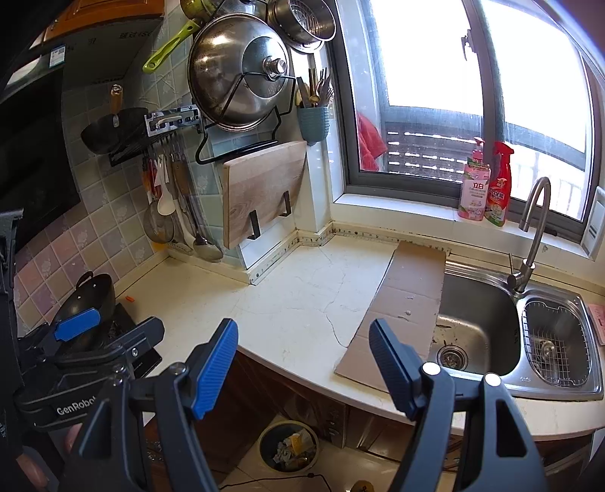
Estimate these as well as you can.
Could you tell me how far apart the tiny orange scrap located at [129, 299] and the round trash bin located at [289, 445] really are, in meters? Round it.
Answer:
Around 0.86 meters.
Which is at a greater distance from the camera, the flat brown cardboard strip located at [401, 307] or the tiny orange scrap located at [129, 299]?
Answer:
The more distant is the tiny orange scrap.
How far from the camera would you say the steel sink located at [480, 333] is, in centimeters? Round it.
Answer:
That's 57 centimeters.
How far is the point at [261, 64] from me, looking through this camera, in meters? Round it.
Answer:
The depth is 0.34 meters.
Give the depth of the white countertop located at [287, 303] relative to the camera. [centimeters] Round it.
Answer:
Approximately 59 centimeters.
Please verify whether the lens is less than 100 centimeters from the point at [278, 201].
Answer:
yes
